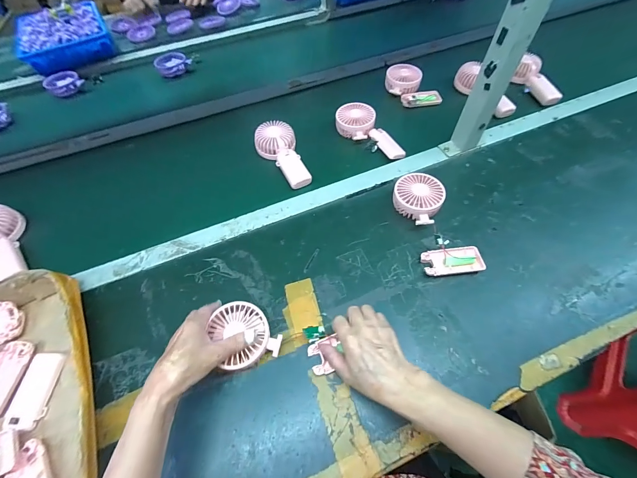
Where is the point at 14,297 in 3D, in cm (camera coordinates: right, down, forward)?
(-46.2, 8.8, 43.7)

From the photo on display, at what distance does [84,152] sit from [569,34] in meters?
1.74

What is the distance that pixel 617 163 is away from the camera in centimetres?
58.2

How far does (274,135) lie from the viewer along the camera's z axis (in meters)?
0.62

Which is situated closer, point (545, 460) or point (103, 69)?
point (545, 460)

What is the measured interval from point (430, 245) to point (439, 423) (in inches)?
10.92

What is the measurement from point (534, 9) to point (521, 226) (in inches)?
12.97

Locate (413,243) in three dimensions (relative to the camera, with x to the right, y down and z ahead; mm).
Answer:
(168, 8, 504)

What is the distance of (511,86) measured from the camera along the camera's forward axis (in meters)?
0.80

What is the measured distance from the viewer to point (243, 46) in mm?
1037

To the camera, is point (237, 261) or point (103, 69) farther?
point (103, 69)

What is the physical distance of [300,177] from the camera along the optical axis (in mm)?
586

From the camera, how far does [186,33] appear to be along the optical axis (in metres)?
1.04

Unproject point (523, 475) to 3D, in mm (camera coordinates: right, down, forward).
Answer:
(192, 221, 267)

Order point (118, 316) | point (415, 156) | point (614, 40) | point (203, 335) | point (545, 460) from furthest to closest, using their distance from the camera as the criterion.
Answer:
point (614, 40), point (415, 156), point (118, 316), point (203, 335), point (545, 460)

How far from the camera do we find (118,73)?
94.0cm

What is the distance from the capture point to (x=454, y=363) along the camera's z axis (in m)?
0.40

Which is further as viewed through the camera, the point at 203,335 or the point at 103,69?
the point at 103,69

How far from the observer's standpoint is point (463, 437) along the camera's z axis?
28.6 centimetres

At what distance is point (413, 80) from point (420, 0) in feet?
2.46

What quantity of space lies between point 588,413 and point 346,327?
113.7 cm

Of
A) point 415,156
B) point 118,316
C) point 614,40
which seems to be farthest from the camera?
point 614,40

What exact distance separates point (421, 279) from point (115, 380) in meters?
0.48
